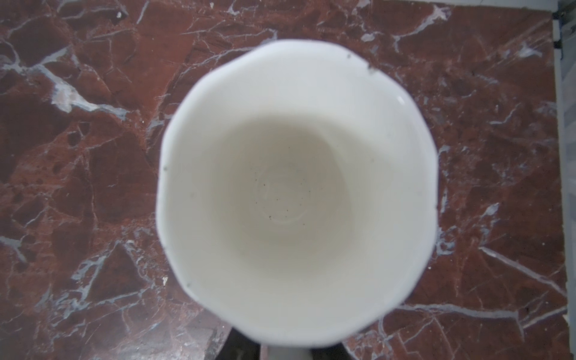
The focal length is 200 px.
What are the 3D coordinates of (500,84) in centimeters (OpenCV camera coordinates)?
(20.0, -8.2, 18.4)

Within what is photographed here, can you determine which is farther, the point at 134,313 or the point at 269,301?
the point at 134,313

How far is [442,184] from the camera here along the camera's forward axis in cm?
17.6

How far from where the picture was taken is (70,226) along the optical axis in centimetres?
16.4

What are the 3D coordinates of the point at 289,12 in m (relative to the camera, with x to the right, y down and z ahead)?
(0.008, -0.142, 0.182)

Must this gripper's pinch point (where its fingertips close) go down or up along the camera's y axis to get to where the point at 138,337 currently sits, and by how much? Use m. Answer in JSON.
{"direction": "down", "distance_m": 0.065}

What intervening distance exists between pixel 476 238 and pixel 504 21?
19.0 centimetres

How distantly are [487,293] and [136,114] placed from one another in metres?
0.330

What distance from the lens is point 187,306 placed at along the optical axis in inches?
6.42

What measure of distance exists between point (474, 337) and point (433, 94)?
197mm

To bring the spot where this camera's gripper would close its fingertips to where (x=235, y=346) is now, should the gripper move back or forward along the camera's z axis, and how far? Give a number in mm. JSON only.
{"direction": "back", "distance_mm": 33}

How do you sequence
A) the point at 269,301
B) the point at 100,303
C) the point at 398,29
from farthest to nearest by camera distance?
1. the point at 398,29
2. the point at 100,303
3. the point at 269,301

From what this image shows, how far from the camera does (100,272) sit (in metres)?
0.163

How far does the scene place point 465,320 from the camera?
0.169 m

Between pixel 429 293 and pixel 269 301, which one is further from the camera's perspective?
pixel 429 293

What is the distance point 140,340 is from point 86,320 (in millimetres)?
45

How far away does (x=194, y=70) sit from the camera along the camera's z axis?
17.6cm

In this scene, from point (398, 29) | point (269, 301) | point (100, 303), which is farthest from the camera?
point (398, 29)

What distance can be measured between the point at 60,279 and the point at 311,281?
21.0cm

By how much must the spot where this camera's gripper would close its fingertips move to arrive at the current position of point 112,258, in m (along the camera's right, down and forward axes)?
(-0.134, 0.008, 0.069)

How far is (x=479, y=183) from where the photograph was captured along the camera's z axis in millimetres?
177

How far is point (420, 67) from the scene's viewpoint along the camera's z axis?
0.598ft

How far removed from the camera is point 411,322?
0.550 feet

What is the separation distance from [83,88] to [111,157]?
0.202ft

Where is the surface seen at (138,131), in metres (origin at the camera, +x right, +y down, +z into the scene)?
(-0.120, -0.040, 0.171)

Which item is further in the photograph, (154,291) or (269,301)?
(154,291)

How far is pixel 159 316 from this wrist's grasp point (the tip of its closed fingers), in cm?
12.8
